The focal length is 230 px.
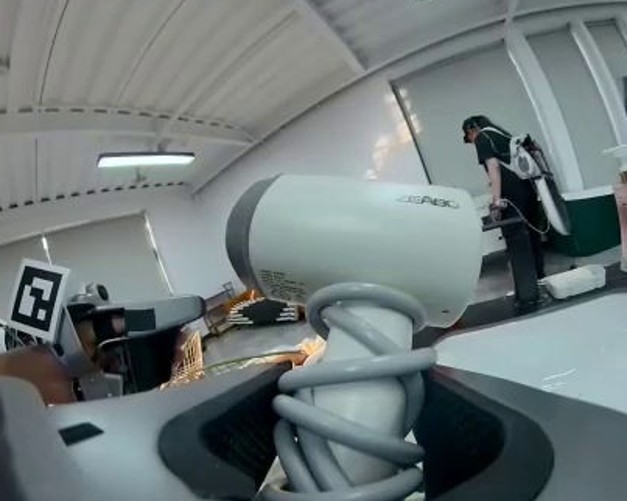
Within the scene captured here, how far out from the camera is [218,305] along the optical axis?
4.509 m

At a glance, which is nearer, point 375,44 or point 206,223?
point 375,44

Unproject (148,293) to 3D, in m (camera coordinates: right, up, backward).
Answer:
(-2.961, -0.742, -3.854)

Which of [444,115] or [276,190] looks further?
[444,115]

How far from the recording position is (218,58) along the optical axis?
6.056 ft

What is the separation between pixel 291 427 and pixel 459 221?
10.0 centimetres

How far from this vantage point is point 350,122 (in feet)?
9.398

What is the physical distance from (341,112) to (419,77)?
1.109 m

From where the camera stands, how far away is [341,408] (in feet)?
0.229

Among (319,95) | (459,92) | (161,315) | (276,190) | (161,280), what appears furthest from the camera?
(161,280)

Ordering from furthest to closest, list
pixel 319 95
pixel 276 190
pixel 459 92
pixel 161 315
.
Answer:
pixel 319 95 → pixel 459 92 → pixel 161 315 → pixel 276 190

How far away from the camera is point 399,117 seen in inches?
100.40

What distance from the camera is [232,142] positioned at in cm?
325.5

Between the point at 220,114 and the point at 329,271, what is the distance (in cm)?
348.4

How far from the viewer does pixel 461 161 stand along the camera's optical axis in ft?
7.619

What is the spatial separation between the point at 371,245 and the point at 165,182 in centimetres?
517.0

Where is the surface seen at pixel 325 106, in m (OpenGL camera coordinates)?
(0.121, 1.999, -2.982)

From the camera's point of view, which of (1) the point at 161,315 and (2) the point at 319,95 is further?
(2) the point at 319,95

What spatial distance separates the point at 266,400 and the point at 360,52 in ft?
10.847

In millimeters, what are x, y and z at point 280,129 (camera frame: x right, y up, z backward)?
(-538, 1835, -3409)

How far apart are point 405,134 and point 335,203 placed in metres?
3.043

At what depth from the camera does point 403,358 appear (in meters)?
0.070

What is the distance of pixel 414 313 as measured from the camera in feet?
0.278
